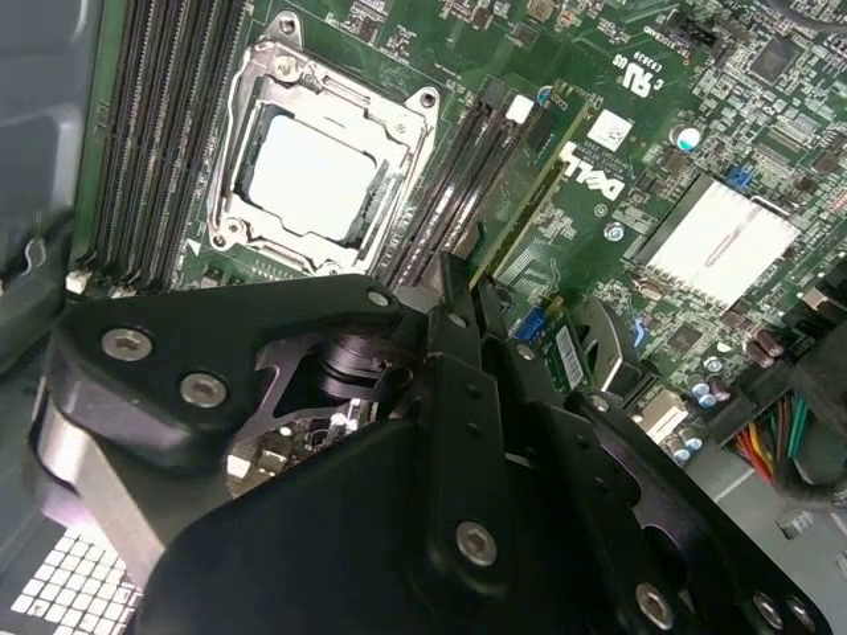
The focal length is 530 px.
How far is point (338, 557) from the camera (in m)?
0.063
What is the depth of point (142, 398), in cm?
6.7
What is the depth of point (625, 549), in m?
0.074
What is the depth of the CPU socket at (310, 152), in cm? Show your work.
True span ≈ 7.6 cm
Endpoints: (228, 120), (411, 191)
Span in the image = √((411 − 228)² + (191 − 120)²) = 196 px
Distance = focal length × true span / span in the image = 530 × 7.6 / 196 = 20.6 cm
